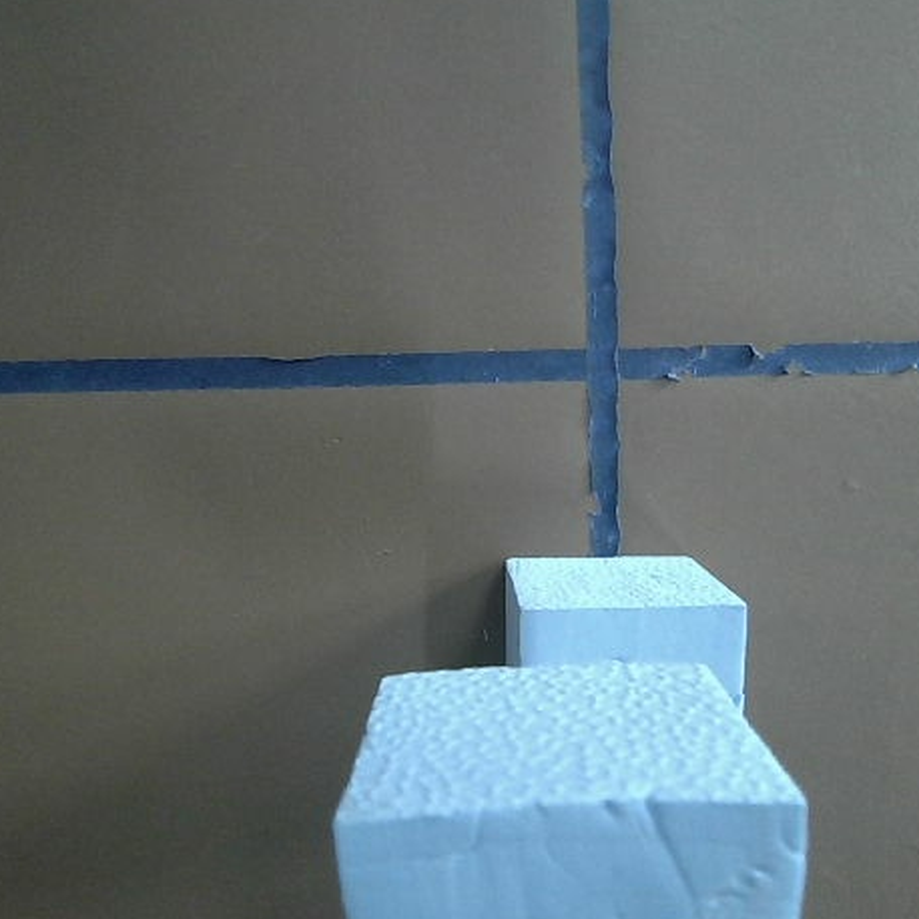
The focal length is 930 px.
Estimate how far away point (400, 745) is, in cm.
14.4
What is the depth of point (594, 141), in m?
0.286
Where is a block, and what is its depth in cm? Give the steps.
Pixel: (594, 799)
Opposite edges: (344, 798), (803, 798)
Size in pixels = 803 - 344 = 459 px
True size ~ 6.3 cm
Distance from the camera = focal length * true size / size in pixels = 930 * 6.3 / 459 = 12.8 cm
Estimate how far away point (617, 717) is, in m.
0.149
